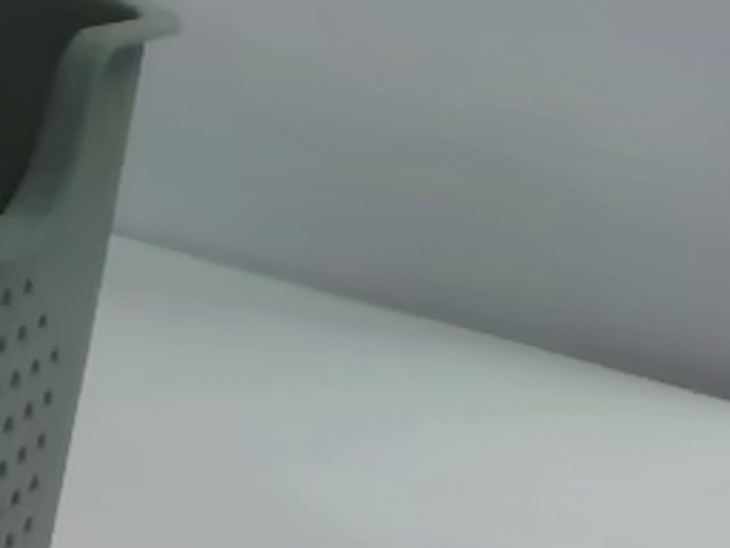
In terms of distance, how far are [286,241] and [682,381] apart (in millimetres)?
217

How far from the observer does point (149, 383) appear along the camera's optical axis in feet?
2.394

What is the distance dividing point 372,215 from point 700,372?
18.5 centimetres

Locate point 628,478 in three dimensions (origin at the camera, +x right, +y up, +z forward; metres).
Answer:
(0.107, -0.083, 0.730)

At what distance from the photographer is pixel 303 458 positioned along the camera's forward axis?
68.4 cm

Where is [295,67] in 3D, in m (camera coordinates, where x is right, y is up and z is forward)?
(-0.037, 0.110, 0.915)

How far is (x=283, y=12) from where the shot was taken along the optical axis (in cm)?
91.0

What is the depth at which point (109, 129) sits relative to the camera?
0.367 meters

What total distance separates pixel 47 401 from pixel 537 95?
54.9 cm

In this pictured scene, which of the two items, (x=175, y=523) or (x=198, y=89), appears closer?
(x=175, y=523)

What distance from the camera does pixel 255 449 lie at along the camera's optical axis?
0.684m

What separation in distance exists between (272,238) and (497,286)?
12.3 cm

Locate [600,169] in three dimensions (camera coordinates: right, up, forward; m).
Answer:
(0.119, 0.053, 0.897)

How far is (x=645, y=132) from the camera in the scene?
0.889 m

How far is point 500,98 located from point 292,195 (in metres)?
0.123

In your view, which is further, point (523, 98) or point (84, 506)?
point (523, 98)

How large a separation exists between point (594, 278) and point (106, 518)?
38.4 centimetres

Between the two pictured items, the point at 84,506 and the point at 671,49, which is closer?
the point at 84,506

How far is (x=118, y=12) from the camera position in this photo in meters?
0.412

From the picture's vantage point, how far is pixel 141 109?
36.97 inches

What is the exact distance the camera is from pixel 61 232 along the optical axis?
36.2 centimetres
